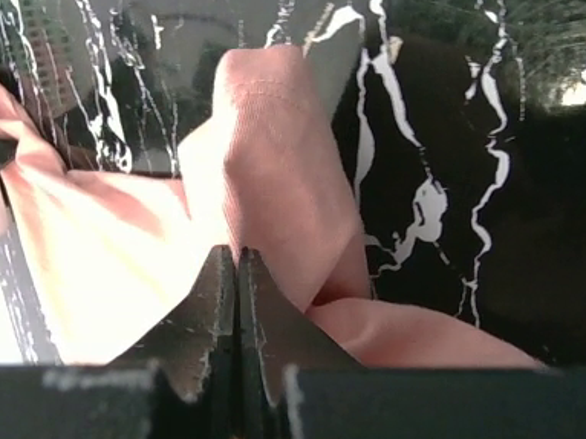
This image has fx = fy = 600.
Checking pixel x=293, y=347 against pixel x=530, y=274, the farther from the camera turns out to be pixel x=530, y=274.
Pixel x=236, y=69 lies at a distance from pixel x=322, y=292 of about 6.9 centimeters.
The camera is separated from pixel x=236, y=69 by 16.5 centimeters.
